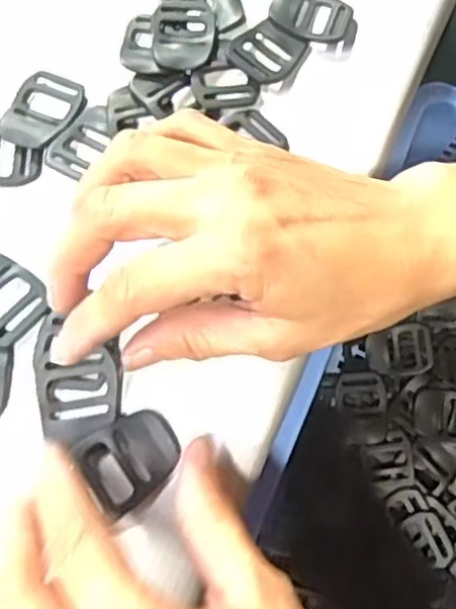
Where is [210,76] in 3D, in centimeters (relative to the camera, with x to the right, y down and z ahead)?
(-0.8, -10.3, 30.7)

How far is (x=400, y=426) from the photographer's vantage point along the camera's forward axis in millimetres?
399

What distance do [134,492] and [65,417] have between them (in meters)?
0.037

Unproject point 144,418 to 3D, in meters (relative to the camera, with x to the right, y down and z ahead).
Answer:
(-0.029, 0.040, 0.268)

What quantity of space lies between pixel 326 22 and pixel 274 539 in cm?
27.0

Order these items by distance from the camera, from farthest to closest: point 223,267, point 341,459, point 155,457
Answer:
point 341,459 > point 155,457 > point 223,267

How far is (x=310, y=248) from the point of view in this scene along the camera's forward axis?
215 mm

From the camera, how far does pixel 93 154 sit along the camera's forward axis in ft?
1.000

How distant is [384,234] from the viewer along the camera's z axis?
0.225 meters

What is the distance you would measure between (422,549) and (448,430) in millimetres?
62

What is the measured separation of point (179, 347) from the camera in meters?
0.249

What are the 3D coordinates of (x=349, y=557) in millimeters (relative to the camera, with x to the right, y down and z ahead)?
(64, 129, 382)

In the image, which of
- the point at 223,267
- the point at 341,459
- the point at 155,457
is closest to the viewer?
the point at 223,267

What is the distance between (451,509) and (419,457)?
0.030 meters

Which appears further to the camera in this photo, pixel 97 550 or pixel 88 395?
pixel 88 395

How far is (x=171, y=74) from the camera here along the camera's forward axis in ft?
0.991

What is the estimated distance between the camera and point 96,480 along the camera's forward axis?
26.5cm

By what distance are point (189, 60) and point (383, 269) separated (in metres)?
0.142

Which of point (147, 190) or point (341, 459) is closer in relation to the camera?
point (147, 190)

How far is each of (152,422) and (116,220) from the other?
8.1 cm

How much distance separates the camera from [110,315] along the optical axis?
0.230 m

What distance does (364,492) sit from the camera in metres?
0.389

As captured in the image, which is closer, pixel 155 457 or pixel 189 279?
pixel 189 279
